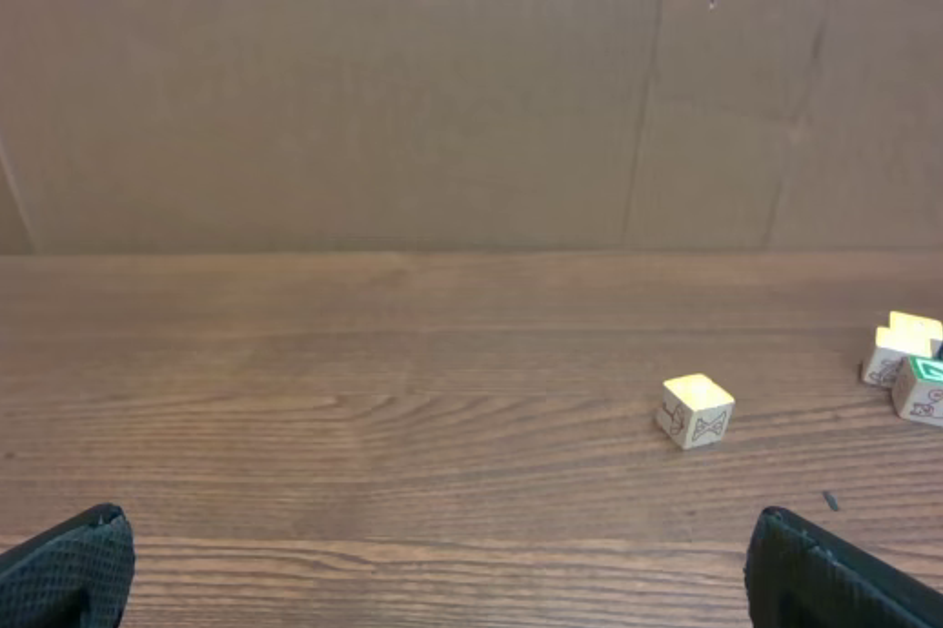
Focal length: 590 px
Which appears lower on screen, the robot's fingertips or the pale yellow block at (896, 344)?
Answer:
the robot's fingertips
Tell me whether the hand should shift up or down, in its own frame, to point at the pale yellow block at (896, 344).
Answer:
down
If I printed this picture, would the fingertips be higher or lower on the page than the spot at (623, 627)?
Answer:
higher
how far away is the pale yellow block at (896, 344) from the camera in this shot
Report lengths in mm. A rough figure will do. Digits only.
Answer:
388
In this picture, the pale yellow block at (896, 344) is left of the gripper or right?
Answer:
right
